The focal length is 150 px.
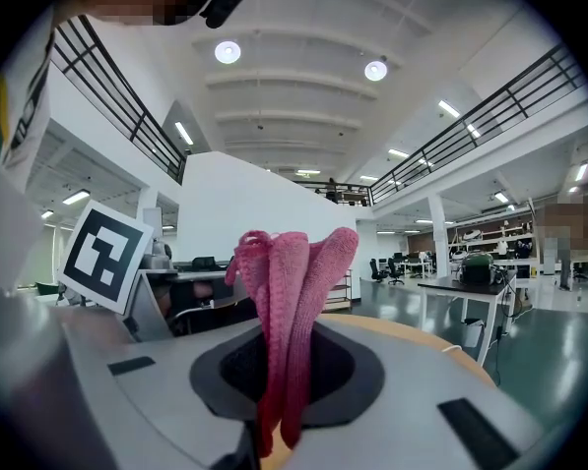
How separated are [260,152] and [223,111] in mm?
2398

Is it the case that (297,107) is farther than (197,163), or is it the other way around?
(297,107)

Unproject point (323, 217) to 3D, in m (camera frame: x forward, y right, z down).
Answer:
(3.018, 0.603, -0.353)

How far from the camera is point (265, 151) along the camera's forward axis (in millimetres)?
6038

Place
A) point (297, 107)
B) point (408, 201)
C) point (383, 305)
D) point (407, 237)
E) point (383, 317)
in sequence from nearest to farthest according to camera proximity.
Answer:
1. point (383, 317)
2. point (383, 305)
3. point (408, 201)
4. point (297, 107)
5. point (407, 237)

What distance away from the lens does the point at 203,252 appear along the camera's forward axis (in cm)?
228.9

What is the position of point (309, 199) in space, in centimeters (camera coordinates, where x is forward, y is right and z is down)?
(296.3, 31.7, -72.4)

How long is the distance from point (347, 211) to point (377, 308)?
213.8 centimetres

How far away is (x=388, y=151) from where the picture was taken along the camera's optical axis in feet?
17.739

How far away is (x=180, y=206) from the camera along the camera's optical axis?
2.295 m

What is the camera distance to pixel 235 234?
2.467 m

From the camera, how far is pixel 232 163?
2619 millimetres

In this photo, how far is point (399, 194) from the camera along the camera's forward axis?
11.730 ft

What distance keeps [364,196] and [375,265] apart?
9.015 ft

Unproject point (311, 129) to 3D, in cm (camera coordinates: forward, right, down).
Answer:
(518.3, 70.3, -414.8)

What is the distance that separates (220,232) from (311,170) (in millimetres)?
6417

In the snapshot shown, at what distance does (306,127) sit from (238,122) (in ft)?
8.240

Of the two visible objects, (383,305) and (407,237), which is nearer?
(383,305)

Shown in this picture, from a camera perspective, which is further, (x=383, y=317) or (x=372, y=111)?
(x=372, y=111)

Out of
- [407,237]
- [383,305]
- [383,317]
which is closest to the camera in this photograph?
[383,317]

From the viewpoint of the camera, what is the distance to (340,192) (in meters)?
5.155

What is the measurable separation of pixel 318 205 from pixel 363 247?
3.901 metres

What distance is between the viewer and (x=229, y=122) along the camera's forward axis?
4329 mm
